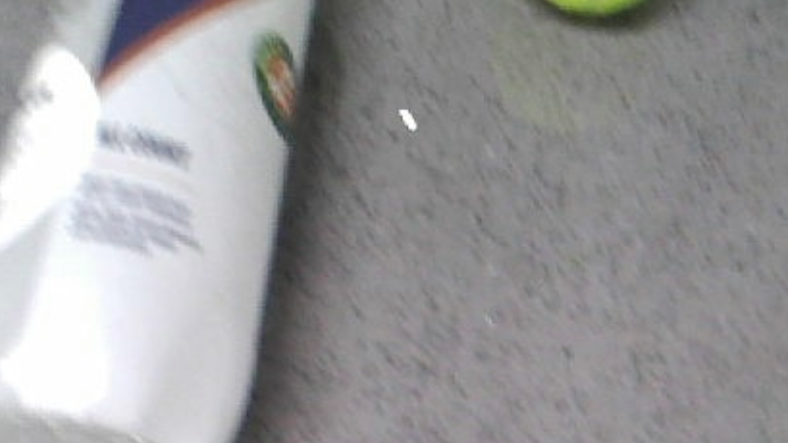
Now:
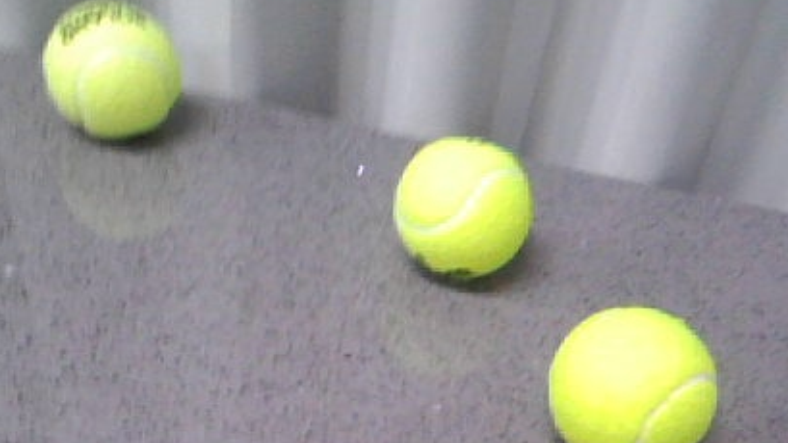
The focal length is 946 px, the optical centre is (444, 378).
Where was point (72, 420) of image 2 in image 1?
[0, 44]
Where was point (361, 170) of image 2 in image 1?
out of view
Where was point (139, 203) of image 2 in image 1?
out of view
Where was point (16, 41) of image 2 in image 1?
out of view
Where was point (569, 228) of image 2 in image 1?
out of view
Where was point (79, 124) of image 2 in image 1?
out of view
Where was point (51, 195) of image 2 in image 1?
out of view
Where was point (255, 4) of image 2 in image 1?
out of view
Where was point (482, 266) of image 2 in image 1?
out of view
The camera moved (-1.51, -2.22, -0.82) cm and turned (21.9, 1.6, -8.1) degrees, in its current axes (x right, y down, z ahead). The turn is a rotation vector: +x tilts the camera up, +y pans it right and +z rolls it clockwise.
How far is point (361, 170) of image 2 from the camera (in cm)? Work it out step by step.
Same point in image 1: out of view, so can't triangulate
Depth ≈ 54.7 cm
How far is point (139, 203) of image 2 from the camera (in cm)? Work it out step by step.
Same point in image 1: out of view, so can't triangulate
Depth ≈ 49.1 cm
